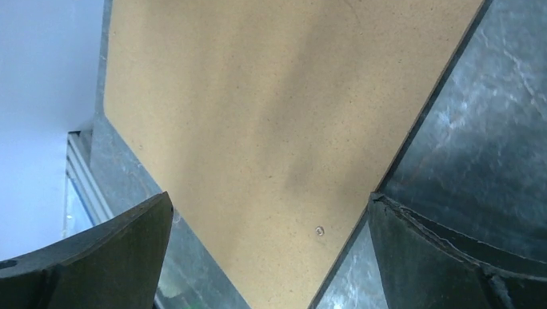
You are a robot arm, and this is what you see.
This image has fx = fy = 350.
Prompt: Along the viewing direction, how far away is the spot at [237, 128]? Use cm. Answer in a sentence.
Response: The spot at [237, 128] sits 22 cm from the camera.

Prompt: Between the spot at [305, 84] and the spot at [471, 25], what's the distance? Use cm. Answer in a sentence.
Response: The vector from the spot at [305, 84] to the spot at [471, 25] has a length of 8 cm.

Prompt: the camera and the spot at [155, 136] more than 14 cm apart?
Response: Yes

